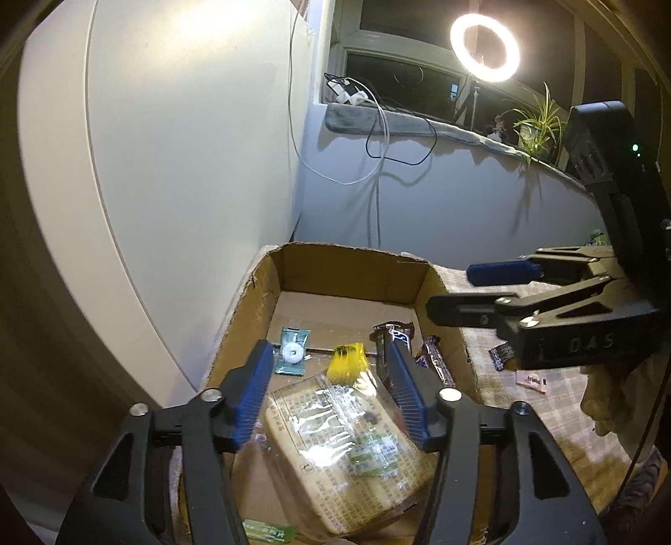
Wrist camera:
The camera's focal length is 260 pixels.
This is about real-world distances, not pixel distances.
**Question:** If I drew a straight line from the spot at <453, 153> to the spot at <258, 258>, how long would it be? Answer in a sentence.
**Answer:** The vector from the spot at <453, 153> to the spot at <258, 258> has a length of 59.2 cm.

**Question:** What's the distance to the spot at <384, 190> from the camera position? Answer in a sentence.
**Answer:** From the viewpoint of this photo, the spot at <384, 190> is 68.7 cm away.

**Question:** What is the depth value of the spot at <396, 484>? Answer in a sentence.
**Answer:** Measured from the camera, the spot at <396, 484> is 11.4 cm away.

